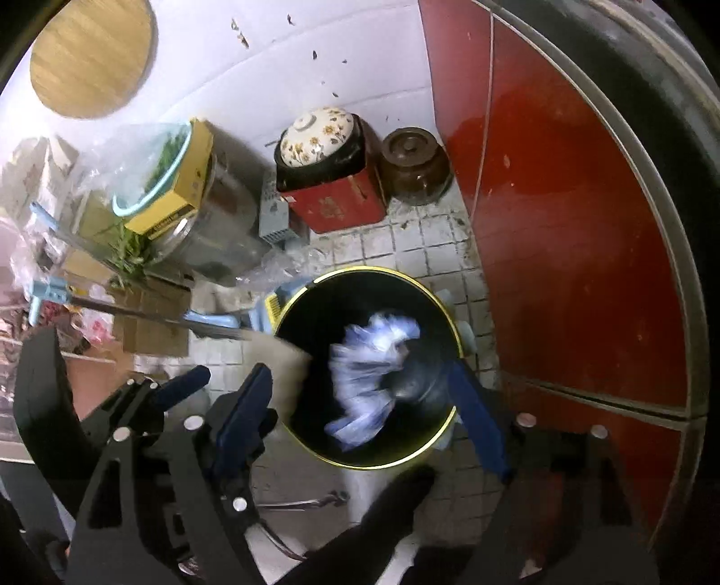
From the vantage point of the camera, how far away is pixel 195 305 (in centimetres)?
104.4

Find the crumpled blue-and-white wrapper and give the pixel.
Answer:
[368,374]

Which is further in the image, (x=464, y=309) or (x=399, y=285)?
(x=464, y=309)

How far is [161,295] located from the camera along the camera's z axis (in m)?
0.891

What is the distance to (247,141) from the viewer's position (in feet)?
2.488

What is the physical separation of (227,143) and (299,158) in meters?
0.339

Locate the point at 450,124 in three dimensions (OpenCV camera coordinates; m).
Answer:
(0.221, -0.428, 0.575)

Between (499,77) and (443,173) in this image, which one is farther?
(443,173)

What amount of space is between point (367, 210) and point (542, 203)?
2.013ft

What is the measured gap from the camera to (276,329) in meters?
0.343

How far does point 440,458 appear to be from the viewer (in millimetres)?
677

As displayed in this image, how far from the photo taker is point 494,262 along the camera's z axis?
1.713 ft

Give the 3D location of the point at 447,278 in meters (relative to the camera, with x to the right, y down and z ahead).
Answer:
(0.250, -0.049, 0.789)

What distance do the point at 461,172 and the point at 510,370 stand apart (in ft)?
1.592

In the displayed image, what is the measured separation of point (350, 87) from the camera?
2.026 ft

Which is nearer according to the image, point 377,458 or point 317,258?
point 377,458

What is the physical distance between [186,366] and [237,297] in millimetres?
421

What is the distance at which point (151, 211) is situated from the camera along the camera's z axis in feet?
1.750
